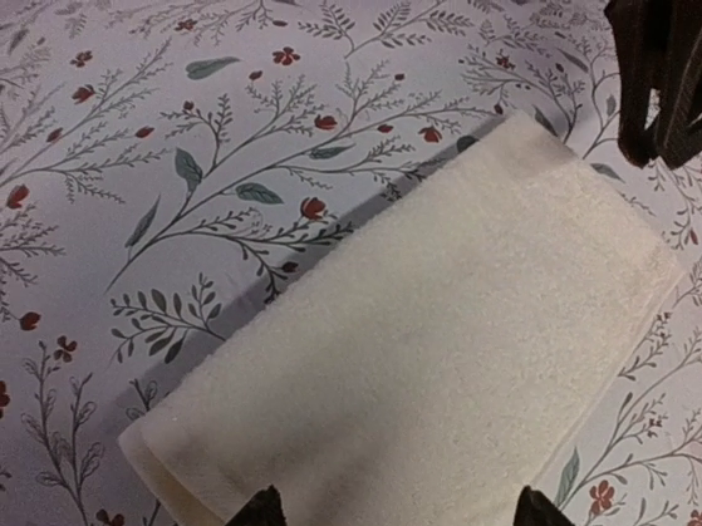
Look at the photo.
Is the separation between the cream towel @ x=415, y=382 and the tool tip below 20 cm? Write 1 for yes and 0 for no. 1
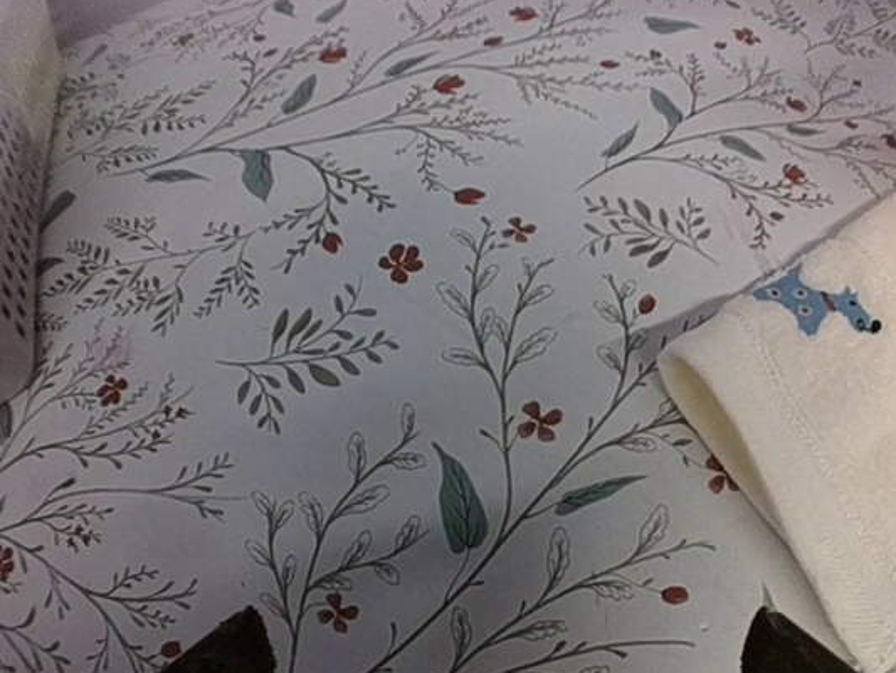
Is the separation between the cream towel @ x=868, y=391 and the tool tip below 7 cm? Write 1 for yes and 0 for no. 0
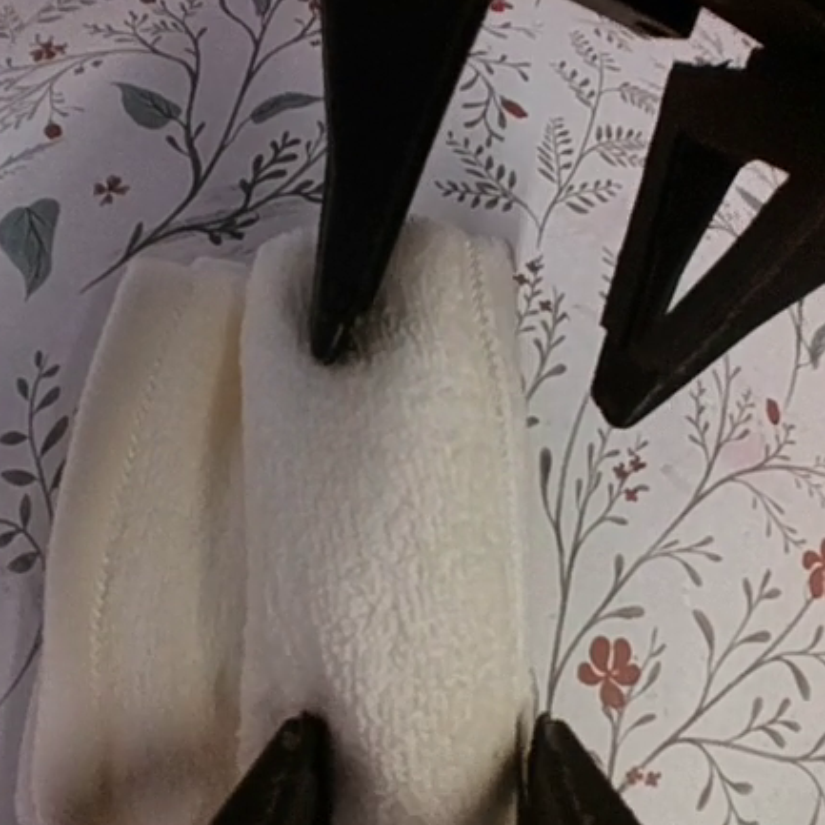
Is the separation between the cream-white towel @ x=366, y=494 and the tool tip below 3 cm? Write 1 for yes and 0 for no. 0
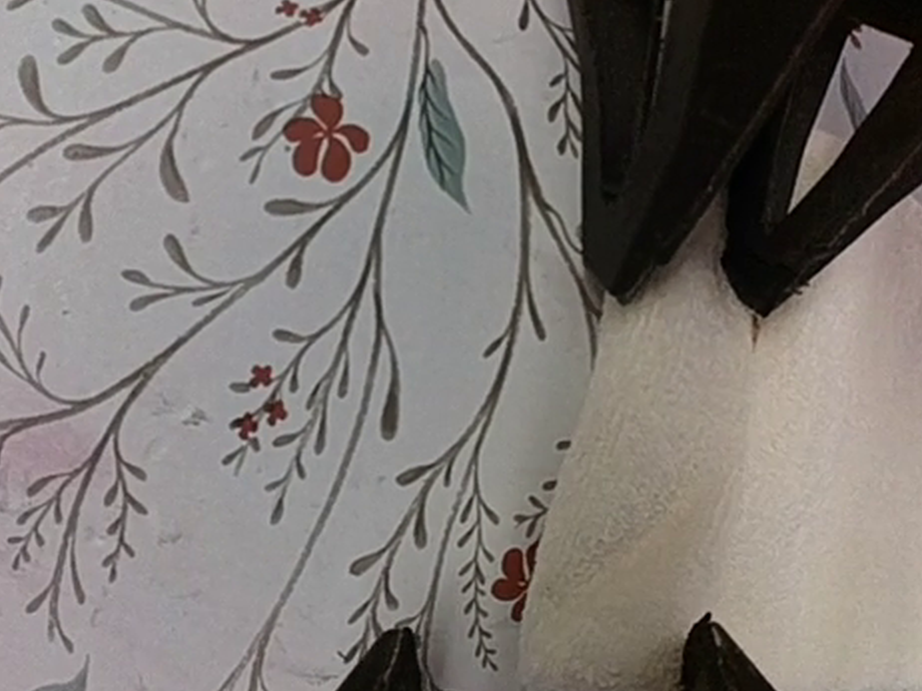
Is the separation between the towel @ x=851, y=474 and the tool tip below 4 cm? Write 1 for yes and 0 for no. 0
